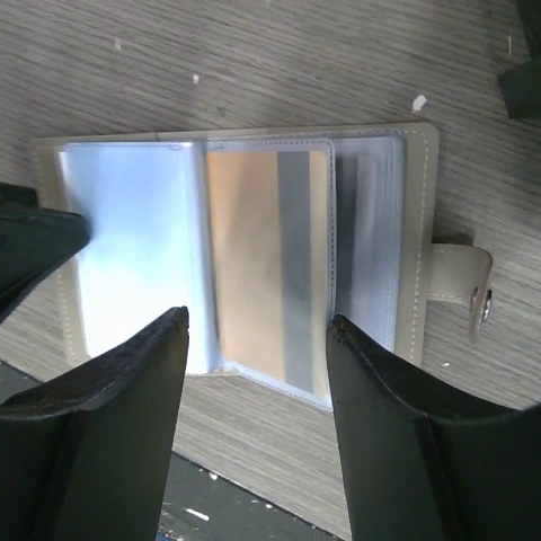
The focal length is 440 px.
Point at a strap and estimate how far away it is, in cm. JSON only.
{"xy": [460, 267], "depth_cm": 15.3}
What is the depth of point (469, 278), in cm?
15.3
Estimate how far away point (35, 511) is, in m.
0.058
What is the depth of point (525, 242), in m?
0.148
